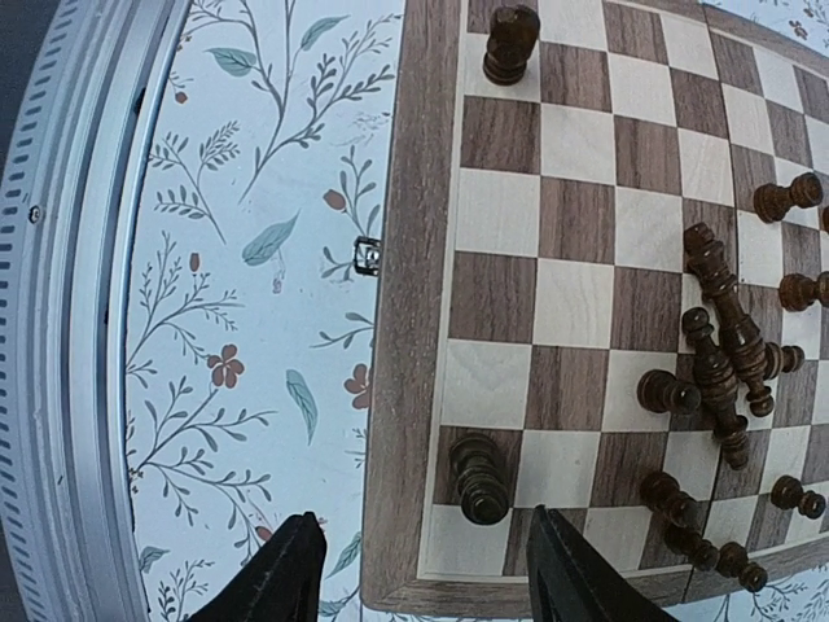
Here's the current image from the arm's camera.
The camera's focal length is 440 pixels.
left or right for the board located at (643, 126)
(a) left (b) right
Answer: (b) right
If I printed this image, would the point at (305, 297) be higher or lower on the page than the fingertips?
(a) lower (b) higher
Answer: (b) higher
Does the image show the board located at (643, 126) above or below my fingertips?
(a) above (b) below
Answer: (a) above
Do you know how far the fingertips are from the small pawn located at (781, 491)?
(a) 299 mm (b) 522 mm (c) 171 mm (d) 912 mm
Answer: (c) 171 mm
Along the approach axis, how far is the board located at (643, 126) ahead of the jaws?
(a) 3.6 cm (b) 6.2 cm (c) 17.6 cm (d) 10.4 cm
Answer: (d) 10.4 cm
